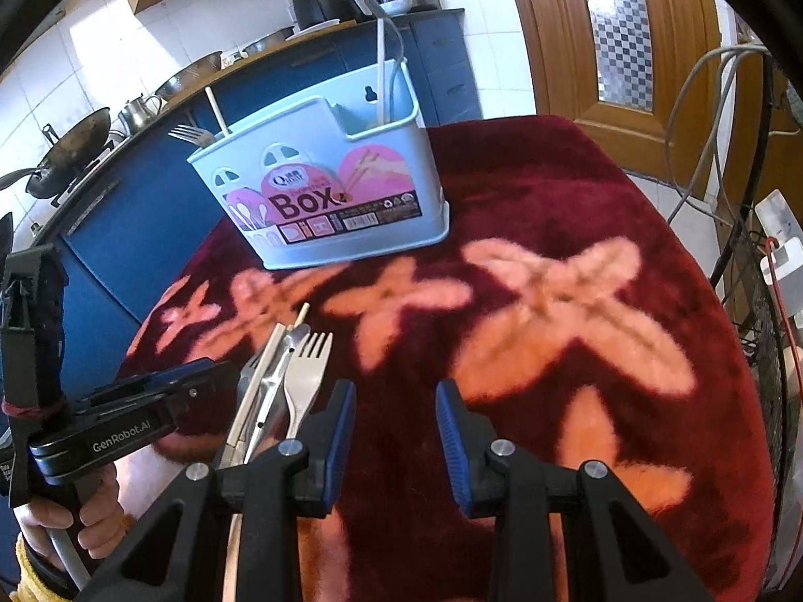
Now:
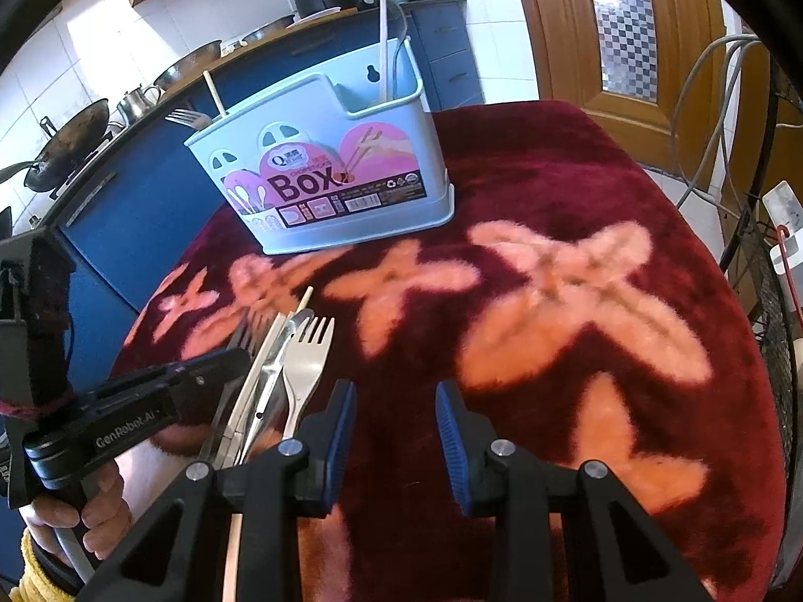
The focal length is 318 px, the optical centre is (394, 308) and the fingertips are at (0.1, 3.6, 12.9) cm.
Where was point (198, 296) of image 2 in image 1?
[200, 309]
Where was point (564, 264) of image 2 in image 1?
[553, 281]
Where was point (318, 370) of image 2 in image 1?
[317, 382]
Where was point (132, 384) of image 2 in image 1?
[127, 392]
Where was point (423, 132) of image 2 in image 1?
[418, 154]
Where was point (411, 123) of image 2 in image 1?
[407, 145]
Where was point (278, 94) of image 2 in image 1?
[279, 116]
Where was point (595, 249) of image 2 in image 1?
[585, 266]
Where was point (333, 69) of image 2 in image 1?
[332, 90]
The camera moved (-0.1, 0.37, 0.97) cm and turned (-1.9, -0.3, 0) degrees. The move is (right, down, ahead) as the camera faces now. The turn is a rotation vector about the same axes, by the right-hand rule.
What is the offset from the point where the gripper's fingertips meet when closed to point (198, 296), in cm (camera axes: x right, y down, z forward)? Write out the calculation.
In image 1: (200, 309)
Lens distortion: too large to triangulate
Depth ≈ 28.1 cm
Right of the camera ≈ -20.0 cm
Down from the camera ≈ -1.1 cm
Offset = (right, down, depth) − fingertips = (-20.0, -1.1, 28.1) − (0.1, 3.6, 12.9) = (-20.1, -4.7, 15.2) cm
Between the fingers? no
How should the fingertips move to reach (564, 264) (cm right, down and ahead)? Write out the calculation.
In image 1: (553, 281)
Lens distortion: too large to triangulate
Depth ≈ 17.5 cm
Right of the camera ≈ 10.5 cm
Down from the camera ≈ -2.7 cm
Offset = (right, down, depth) − fingertips = (10.5, -2.7, 17.5) − (0.1, 3.6, 12.9) = (10.4, -6.3, 4.6) cm
Between the fingers? no
